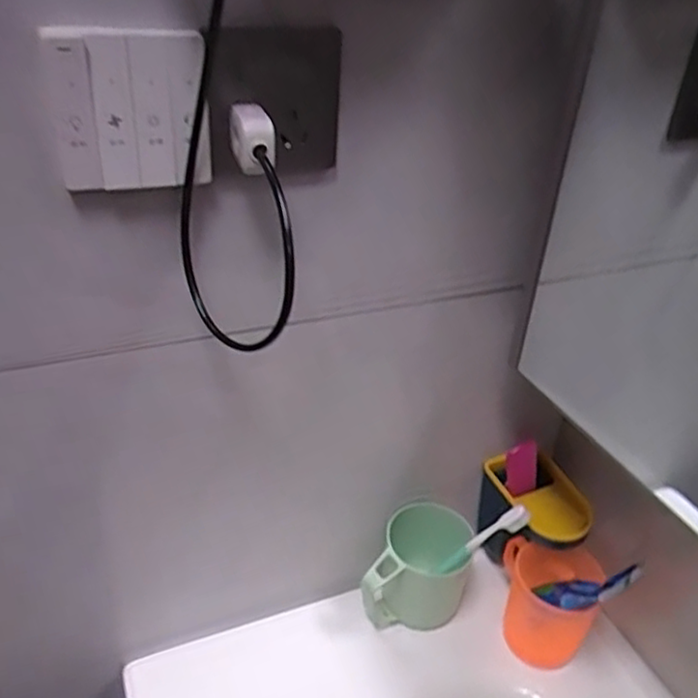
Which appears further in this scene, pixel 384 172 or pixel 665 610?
pixel 665 610

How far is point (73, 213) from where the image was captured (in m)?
0.41

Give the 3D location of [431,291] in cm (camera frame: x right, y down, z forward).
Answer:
(6.8, -4.7, 55.7)

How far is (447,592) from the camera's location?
69.6cm

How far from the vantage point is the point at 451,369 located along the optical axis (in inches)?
24.86

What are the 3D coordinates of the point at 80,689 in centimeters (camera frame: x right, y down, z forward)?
(-24.5, 31.1, 61.9)

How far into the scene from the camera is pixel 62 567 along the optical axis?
0.56 m

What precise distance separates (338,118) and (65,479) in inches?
13.29

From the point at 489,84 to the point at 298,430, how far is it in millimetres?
323

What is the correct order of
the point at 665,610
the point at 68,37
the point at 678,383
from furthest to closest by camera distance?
the point at 678,383 → the point at 665,610 → the point at 68,37

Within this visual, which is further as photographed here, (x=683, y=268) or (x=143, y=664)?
(x=683, y=268)

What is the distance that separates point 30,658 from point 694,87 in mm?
752

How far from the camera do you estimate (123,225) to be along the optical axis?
42.4 centimetres

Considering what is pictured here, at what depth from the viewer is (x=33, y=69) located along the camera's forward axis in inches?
12.75

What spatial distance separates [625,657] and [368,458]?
1.022 ft

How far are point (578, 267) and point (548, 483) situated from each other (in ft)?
0.75

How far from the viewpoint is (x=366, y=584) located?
0.63 metres

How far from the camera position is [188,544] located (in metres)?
0.61

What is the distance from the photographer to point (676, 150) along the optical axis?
2.003 feet

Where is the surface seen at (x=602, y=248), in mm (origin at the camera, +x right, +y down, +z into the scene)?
(231, -91, 619)

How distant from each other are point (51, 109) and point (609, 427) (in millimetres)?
674

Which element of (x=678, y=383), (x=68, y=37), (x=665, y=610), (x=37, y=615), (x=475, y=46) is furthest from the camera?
(x=678, y=383)
